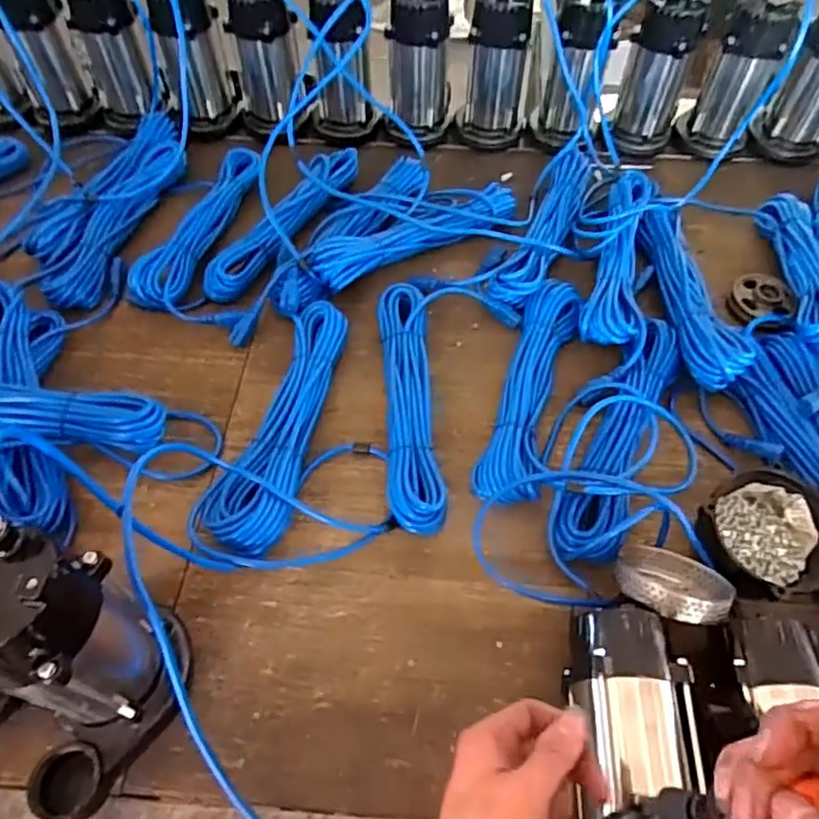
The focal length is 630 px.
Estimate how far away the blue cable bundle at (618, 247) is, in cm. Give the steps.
Opposite edges: (629, 170), (608, 345)
Actual size ≈ 24.7 cm
Apparent size = √((629 - 608)² + (345 - 170)²) = 176 px
Distance from the camera = focal length × actual size / apparent size = 630 × 24.7 / 176 = 88.4 cm
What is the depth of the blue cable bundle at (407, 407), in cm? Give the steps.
Opposite edges: (405, 283), (418, 535)
Actual size ≈ 30.6 cm
Apparent size = √((418 - 405)² + (535 - 283)²) = 252 px
Distance from the camera = focal length × actual size / apparent size = 630 × 30.6 / 252 = 76.5 cm
